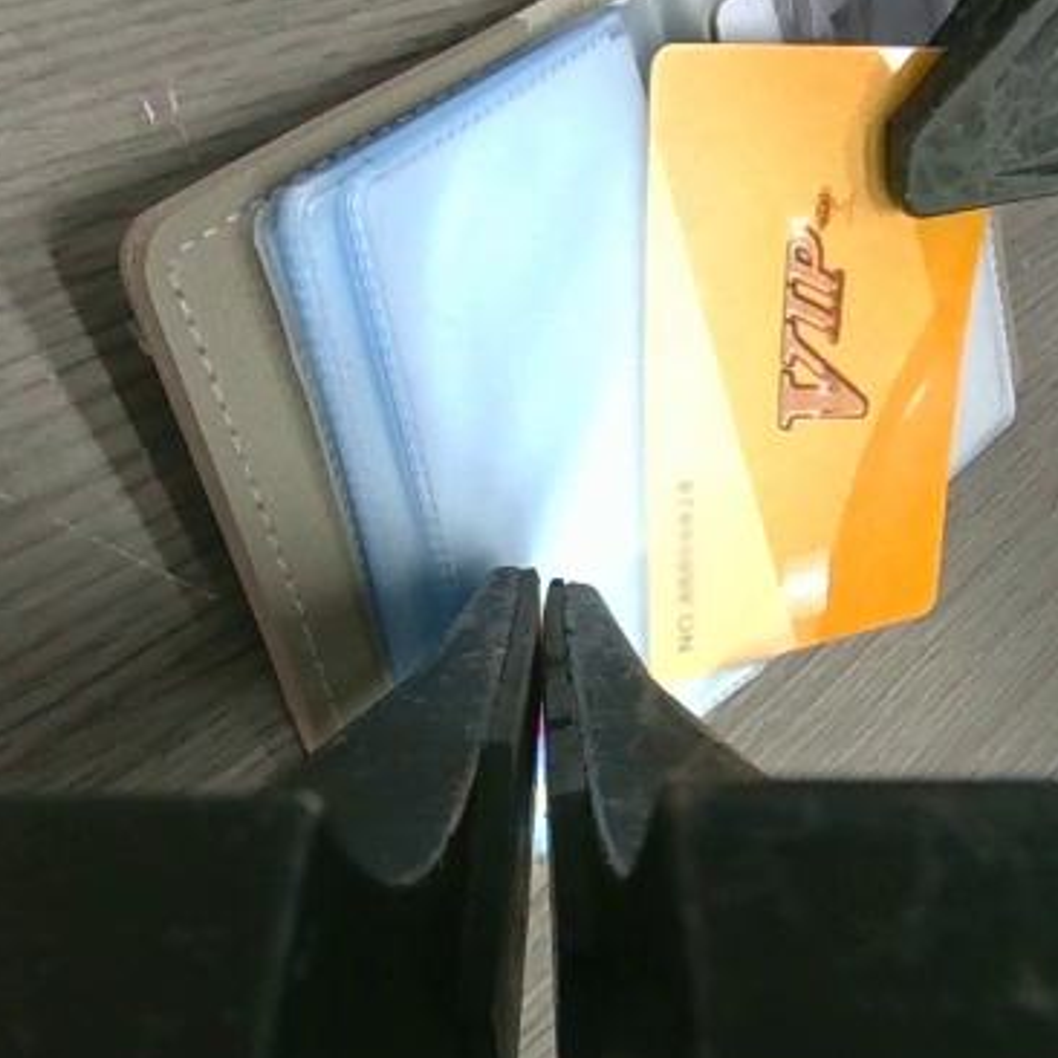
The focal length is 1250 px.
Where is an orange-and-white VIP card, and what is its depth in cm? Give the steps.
Pixel: (805, 281)
Endpoints: (810, 642), (820, 47)
Apparent span = sqrt((820 - 810)**2 + (642 - 47)**2) = 595 px
Actual span ~ 8.4 cm
Distance = focal length * actual span / apparent span = 1250 * 8.4 / 595 = 17.6 cm
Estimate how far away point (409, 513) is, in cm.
13.8
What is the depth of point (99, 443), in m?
0.121
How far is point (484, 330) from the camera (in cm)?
14.1
